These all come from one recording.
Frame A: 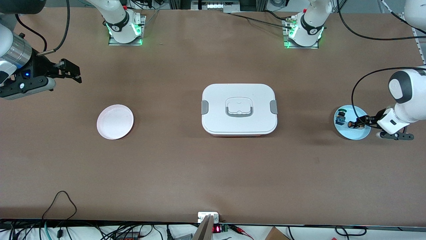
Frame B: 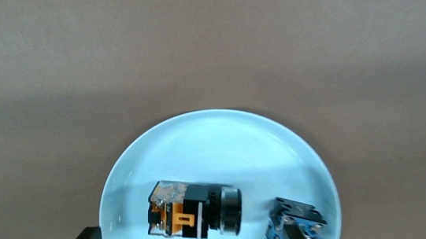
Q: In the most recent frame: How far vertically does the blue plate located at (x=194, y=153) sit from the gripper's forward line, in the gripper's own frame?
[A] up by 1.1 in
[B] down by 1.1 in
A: A
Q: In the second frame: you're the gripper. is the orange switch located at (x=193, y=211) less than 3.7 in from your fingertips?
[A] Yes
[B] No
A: A
